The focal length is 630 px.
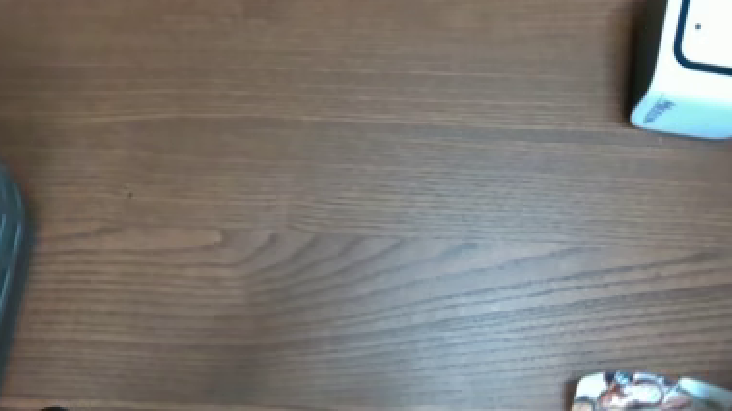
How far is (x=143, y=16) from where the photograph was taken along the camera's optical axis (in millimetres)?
511

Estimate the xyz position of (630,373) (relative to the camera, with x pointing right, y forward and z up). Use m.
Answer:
(0.192, 0.440, -0.122)

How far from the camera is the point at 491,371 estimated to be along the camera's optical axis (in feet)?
1.448

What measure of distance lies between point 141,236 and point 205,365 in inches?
4.16

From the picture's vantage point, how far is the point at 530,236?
46.6 centimetres

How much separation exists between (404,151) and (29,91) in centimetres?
29.0

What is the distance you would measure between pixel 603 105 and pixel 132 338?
0.397 metres

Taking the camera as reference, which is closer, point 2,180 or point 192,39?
point 2,180

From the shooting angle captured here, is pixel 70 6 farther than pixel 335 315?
Yes

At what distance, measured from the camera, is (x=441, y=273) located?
0.459m

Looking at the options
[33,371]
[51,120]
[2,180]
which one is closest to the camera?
[2,180]

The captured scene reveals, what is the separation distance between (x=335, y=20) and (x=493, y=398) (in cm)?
31.7

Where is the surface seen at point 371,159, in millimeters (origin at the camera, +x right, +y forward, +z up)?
(5, 481, 35)

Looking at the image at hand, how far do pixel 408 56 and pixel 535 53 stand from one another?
10.3cm

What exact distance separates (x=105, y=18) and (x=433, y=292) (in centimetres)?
33.5

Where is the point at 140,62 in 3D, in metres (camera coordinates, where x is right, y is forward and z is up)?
(-0.174, 0.501, 0.111)

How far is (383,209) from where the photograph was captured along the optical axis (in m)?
0.471

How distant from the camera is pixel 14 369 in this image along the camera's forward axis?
0.443 meters

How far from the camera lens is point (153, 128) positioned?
487 mm

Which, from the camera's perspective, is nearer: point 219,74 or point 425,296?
point 425,296

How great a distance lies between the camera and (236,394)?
0.438 m

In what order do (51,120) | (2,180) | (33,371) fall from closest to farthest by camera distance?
(2,180) → (33,371) → (51,120)

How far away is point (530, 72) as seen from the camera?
499mm
